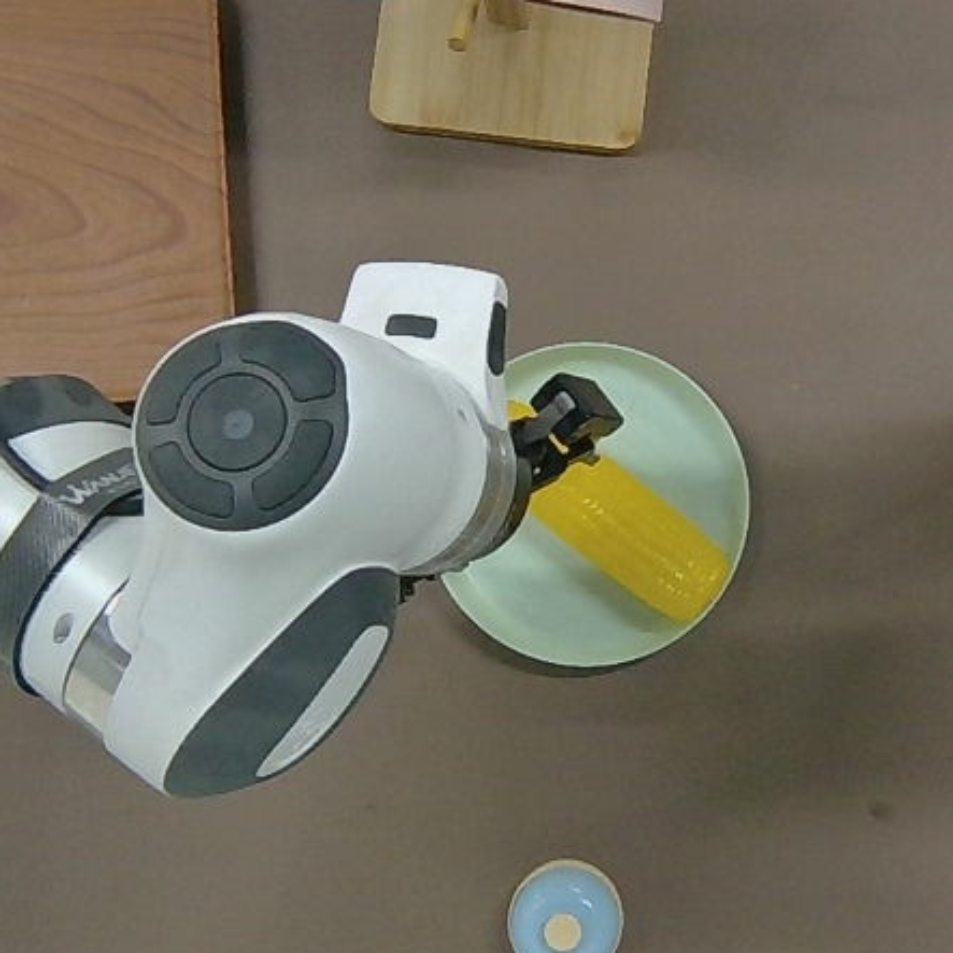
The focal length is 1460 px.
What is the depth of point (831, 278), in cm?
86.5
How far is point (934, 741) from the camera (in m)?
0.843
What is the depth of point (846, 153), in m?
0.874
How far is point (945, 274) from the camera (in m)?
0.870
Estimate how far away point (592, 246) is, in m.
0.870
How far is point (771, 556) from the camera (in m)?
0.848
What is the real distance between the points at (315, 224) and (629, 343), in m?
0.200
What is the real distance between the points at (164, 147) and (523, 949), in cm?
50.4
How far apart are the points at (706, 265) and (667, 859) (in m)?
0.346
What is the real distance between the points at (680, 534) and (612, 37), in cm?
29.9
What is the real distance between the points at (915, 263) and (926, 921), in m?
0.382
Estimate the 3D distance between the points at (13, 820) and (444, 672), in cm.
25.8
